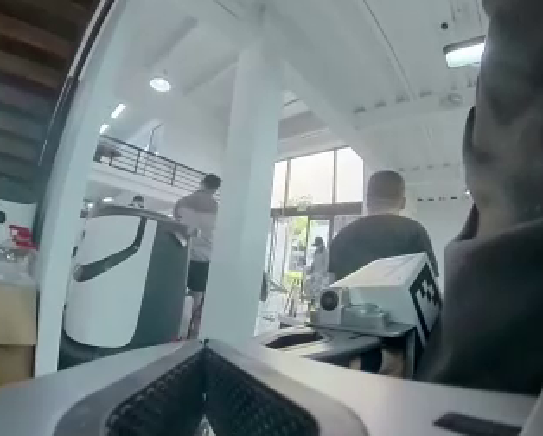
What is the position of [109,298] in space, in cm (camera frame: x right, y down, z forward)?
(-86.1, 46.1, 121.2)

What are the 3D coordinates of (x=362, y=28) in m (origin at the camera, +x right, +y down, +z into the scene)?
(0.768, -1.413, 1.767)

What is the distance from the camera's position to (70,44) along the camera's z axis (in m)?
1.301

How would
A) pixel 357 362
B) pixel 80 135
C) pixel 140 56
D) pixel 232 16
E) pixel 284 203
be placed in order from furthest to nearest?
pixel 284 203, pixel 140 56, pixel 232 16, pixel 80 135, pixel 357 362

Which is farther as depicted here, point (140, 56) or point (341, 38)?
point (140, 56)

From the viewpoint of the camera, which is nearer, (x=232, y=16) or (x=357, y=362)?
(x=357, y=362)

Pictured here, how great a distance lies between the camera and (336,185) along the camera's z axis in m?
6.926

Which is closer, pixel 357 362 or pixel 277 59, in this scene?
pixel 357 362

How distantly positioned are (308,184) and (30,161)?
5.910 metres

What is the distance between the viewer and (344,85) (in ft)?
8.088

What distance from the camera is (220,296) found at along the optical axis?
4.477 ft

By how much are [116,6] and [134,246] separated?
1602 millimetres

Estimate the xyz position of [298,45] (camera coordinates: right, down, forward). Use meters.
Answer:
(0.281, -1.391, 1.946)

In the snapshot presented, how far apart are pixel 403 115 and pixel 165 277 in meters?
2.677

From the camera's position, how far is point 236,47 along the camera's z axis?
172.2 cm

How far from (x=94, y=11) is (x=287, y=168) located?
5435 millimetres

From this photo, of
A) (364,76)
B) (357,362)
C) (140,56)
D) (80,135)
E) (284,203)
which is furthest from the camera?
(284,203)

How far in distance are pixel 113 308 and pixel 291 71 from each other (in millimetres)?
2071

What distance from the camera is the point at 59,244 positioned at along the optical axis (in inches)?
33.03

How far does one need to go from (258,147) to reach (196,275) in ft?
3.848

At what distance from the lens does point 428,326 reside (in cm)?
19.8

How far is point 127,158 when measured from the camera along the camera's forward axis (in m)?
4.142

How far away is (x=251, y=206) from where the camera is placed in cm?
141.7
